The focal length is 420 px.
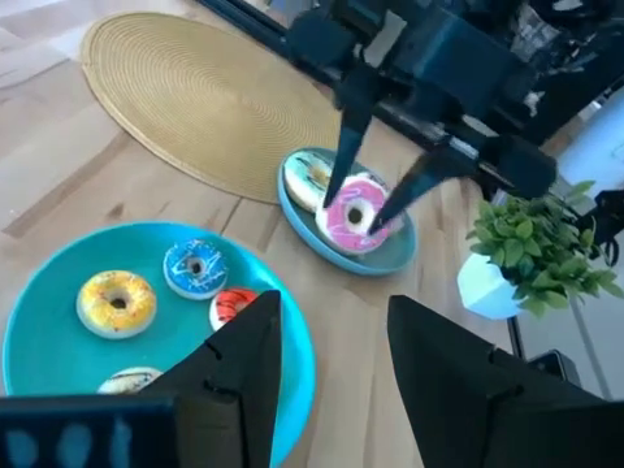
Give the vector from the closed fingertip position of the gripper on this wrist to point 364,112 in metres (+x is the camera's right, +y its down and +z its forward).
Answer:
(0.025, -0.096, 0.154)

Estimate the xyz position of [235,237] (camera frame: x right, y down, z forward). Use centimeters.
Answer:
(-7.0, 0.3, 38.5)

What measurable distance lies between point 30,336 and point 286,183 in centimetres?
27.8

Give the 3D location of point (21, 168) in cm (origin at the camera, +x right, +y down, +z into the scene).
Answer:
(-22.6, -5.1, 32.0)

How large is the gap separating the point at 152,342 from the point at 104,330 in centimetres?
3.3

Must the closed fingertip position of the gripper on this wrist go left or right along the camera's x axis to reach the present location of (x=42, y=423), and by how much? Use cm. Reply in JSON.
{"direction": "left", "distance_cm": 3.0}

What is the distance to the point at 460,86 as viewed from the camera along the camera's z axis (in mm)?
214

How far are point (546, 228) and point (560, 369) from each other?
5.47 inches

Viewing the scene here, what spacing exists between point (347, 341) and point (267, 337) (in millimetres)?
303

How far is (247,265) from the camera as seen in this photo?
1.117ft

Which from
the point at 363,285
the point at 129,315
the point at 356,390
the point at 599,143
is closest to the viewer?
the point at 129,315

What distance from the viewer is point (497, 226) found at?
1.408ft

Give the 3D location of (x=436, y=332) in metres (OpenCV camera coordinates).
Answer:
(0.024, 0.019, 0.083)

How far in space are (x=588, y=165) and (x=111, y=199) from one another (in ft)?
12.694

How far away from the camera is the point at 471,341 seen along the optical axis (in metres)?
0.080

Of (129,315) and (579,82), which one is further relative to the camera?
(579,82)

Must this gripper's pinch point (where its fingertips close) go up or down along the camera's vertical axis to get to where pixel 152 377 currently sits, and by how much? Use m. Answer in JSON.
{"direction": "down", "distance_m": 0.069}

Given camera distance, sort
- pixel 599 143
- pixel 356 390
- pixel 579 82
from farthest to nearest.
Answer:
1. pixel 599 143
2. pixel 579 82
3. pixel 356 390

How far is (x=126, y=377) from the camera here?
25.0 cm

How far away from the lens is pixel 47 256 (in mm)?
285

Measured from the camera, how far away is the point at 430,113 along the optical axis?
0.871 ft

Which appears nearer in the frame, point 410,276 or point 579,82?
point 410,276

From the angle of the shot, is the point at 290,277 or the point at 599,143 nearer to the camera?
the point at 290,277

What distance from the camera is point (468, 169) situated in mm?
268

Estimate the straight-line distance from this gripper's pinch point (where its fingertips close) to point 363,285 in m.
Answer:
0.322

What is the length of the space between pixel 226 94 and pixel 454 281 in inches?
14.55

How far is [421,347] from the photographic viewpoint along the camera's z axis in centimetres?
8.5
